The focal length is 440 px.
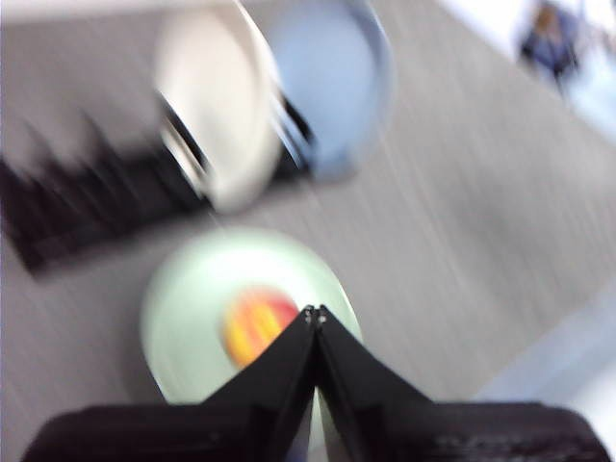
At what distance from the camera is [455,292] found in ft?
1.72

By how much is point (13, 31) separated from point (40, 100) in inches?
6.95

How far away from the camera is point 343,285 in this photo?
0.50 m

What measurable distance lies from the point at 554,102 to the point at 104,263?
83.7 cm

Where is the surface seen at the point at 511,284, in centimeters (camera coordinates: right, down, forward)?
(24.5, 6.6, 54.8)

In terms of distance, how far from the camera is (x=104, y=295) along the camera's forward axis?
1.418 ft

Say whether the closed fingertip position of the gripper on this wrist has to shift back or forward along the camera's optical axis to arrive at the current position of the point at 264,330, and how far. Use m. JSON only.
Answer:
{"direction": "forward", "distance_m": 0.237}

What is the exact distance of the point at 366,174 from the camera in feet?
2.03

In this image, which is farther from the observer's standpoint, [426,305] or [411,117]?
[411,117]

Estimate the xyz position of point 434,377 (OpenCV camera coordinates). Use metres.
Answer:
(0.122, 0.150, 0.450)

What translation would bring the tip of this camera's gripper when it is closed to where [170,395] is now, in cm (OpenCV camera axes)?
(-12.1, 11.0, 23.5)

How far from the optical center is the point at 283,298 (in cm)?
38.8

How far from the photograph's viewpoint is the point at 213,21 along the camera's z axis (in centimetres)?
48.1

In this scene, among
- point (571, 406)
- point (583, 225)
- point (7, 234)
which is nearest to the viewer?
point (7, 234)

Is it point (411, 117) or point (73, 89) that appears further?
point (411, 117)

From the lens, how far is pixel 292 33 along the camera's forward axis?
1.911ft

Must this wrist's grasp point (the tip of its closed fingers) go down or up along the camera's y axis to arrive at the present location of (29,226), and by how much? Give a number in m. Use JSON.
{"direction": "up", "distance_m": 0.032}

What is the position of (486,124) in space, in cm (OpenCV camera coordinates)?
(29.6, -18.5, 75.9)

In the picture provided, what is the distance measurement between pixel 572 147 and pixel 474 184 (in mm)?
250

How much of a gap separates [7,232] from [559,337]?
0.61 m

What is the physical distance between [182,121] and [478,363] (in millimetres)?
443

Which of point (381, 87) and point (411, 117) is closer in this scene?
point (381, 87)

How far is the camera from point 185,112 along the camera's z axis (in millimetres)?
536

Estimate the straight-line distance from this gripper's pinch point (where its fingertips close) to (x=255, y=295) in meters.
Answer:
0.26

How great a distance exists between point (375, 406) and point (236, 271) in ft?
1.37

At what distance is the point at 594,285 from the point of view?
0.58 m

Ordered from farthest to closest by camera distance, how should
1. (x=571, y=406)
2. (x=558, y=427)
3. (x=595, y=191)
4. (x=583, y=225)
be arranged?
(x=595, y=191), (x=583, y=225), (x=571, y=406), (x=558, y=427)
